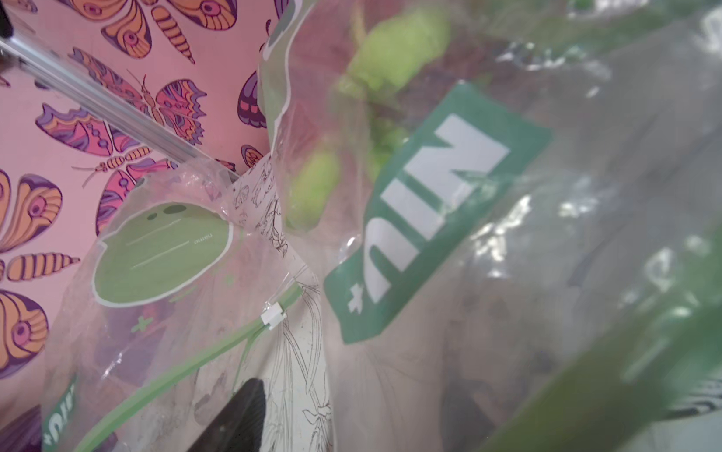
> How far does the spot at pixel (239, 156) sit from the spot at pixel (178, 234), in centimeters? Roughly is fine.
The distance of the spot at pixel (178, 234) from the spot at pixel (239, 156) is about 39 centimeters.
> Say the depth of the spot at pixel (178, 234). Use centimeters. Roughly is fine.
The camera sees the spot at pixel (178, 234) at a depth of 25 centimeters.
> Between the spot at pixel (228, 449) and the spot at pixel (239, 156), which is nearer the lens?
Of the spot at pixel (239, 156) and the spot at pixel (228, 449), the camera is closer to the spot at pixel (228, 449).
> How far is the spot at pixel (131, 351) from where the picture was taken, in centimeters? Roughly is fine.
The spot at pixel (131, 351) is at a depth of 20 centimeters.
